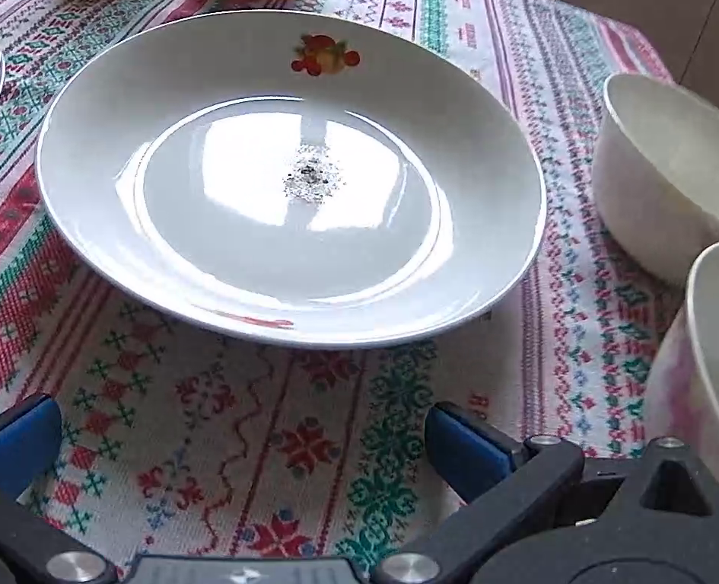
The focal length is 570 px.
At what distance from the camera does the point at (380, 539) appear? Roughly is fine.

About 14 centimeters.

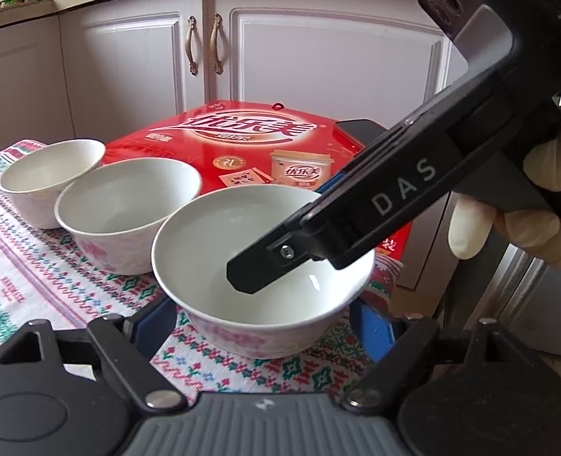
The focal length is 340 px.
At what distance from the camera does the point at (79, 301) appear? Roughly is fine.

About 20 centimeters.

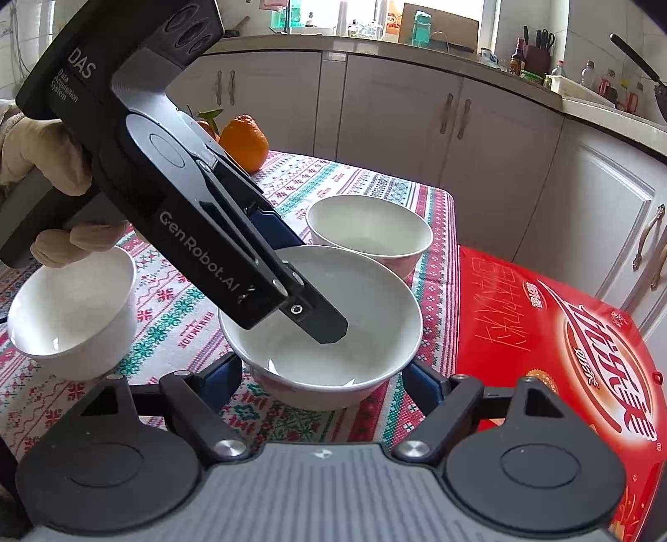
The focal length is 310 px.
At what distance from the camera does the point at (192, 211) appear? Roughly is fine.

About 8 centimeters.

